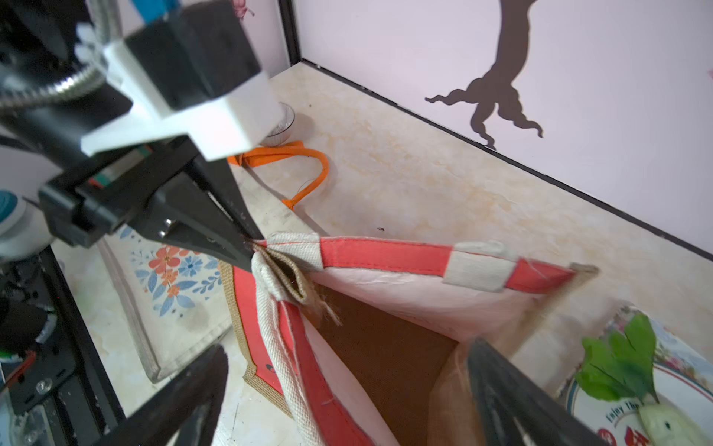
Query: When packing items in order from the camera's right side to its left side, would the gripper be packed after the hose at (70, 87)?
Result: no
Query: If the image were rotated a full 360 degrees, which side would the hose at (70, 87) be on, left or right?
Result: left
